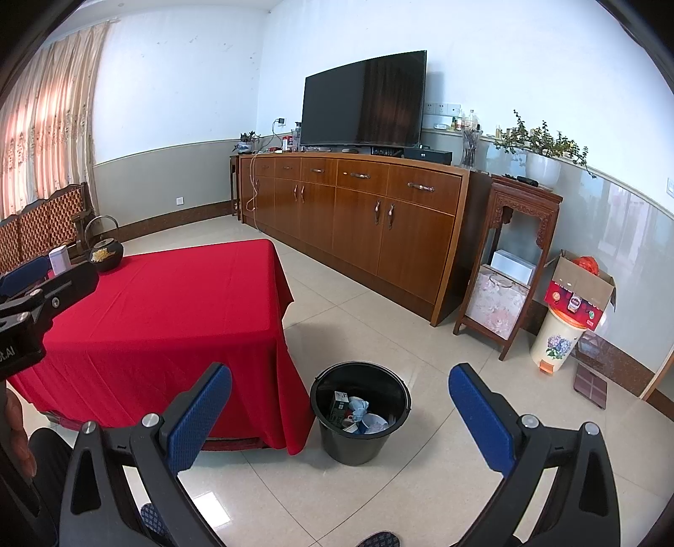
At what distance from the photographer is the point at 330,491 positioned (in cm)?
54.8

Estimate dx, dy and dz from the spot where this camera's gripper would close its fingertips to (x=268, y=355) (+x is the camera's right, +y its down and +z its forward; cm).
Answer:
(-13.3, 8.4, 32.8)

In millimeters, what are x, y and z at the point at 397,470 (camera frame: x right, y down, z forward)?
(170, 525, 610)

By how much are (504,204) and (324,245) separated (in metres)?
1.161

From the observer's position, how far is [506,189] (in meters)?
0.807

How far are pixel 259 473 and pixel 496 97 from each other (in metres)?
1.952

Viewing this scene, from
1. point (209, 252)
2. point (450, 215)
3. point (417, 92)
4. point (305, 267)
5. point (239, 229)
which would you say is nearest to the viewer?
point (209, 252)

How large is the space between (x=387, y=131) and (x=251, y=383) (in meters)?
1.545

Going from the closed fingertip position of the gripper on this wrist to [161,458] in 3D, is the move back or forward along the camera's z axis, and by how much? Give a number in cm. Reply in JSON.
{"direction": "back", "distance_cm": 8.1}

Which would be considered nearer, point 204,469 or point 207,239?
point 204,469

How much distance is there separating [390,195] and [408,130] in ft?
1.601

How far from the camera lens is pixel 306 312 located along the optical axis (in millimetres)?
1294

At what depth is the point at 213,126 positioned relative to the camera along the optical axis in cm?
233.3

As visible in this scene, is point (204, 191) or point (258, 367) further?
point (204, 191)

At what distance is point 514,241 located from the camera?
45.58 inches

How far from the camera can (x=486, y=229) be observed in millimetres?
926

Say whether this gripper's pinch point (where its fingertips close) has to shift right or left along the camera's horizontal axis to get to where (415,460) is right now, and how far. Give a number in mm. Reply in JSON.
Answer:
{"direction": "right", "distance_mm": 231}

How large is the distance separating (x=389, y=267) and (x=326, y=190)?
2.083 ft

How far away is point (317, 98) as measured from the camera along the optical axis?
166.9 centimetres

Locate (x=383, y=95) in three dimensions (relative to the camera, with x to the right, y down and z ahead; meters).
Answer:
(0.281, -1.231, 1.268)

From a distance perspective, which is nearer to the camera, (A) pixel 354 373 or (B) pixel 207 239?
(A) pixel 354 373

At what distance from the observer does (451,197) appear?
0.976 meters

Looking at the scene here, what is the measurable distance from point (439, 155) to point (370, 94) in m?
0.754

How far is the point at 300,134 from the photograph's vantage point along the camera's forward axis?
6.359ft

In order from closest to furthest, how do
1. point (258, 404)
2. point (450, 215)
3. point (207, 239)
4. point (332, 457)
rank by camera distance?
1. point (258, 404)
2. point (332, 457)
3. point (450, 215)
4. point (207, 239)

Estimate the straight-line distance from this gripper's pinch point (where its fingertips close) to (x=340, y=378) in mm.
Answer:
599

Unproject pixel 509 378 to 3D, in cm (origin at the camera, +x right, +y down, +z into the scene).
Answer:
(75.2, 39.0, 91.5)
